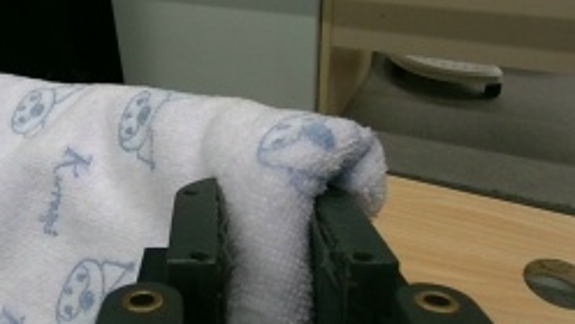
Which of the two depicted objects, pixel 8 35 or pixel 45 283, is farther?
pixel 8 35

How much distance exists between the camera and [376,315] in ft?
0.251

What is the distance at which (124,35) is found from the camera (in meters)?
1.588

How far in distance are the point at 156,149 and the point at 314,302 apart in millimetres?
54

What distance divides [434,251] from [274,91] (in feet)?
3.863

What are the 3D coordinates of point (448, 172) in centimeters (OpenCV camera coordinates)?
(45.1, 3.2, 151.4)

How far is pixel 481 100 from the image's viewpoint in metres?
1.863

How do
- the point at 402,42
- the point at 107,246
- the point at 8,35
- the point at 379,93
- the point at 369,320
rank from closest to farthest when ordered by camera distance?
1. the point at 369,320
2. the point at 107,246
3. the point at 8,35
4. the point at 402,42
5. the point at 379,93

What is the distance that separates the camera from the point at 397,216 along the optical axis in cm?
45.1

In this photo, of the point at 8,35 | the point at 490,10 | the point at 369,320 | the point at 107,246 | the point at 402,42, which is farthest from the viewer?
the point at 402,42

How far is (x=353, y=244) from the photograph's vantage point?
7.9 centimetres

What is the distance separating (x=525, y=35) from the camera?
4.324 ft

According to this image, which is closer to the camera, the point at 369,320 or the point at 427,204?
the point at 369,320

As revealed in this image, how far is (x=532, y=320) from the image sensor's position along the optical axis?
0.362m

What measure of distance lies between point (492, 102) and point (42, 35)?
4.788ft

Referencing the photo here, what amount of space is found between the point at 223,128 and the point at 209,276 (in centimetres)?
4.3

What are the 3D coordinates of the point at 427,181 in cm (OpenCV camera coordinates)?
(38.7, 5.8, 148.6)

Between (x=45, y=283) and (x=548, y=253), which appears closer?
(x=45, y=283)

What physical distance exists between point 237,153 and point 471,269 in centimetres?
34.7

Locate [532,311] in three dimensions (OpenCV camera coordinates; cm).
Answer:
(16.7, 10.4, 36.9)

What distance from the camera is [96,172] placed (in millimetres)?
125

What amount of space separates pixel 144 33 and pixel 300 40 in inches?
19.67

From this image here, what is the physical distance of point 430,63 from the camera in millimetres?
1840
